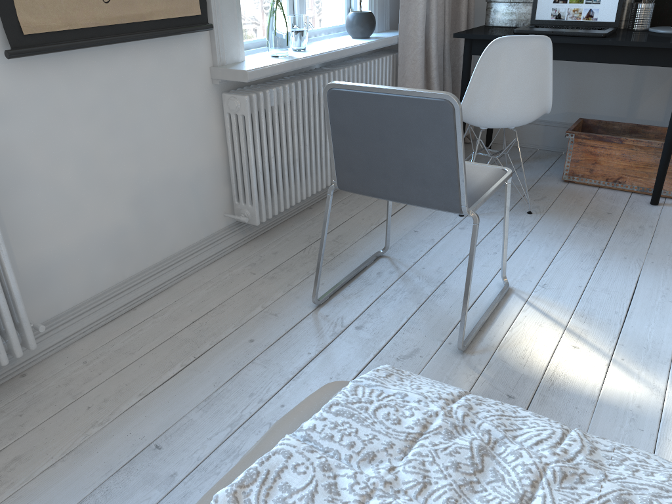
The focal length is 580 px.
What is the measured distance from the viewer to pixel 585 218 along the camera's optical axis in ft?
9.02

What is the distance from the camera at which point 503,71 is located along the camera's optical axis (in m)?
2.47

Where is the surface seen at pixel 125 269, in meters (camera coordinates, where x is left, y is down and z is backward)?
(0.76, 0.02, -2.10)

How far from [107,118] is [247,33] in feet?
2.96

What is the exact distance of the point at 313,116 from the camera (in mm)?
2639

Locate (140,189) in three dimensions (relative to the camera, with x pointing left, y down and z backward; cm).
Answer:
(70, -26, -208)

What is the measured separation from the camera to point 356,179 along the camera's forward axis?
1.83 m

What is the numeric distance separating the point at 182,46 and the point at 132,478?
1.47 metres

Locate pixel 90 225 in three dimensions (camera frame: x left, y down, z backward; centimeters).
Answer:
(82, -12, -194)

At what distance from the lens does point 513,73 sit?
8.11ft

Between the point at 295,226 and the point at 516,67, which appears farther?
the point at 295,226

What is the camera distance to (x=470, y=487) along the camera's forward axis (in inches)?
24.6

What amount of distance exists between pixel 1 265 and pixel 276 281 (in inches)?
37.9

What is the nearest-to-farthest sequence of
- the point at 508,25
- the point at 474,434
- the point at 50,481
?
1. the point at 474,434
2. the point at 50,481
3. the point at 508,25

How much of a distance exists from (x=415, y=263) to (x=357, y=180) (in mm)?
661

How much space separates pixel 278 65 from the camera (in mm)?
2282

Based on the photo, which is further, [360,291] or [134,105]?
[360,291]

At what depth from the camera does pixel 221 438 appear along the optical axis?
152 centimetres

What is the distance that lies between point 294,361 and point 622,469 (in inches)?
48.6

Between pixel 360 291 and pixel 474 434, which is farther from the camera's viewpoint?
pixel 360 291

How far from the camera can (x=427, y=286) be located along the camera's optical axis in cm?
221

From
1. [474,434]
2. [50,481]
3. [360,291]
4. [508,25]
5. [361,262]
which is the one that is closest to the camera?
[474,434]

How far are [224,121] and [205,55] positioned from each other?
0.27 metres
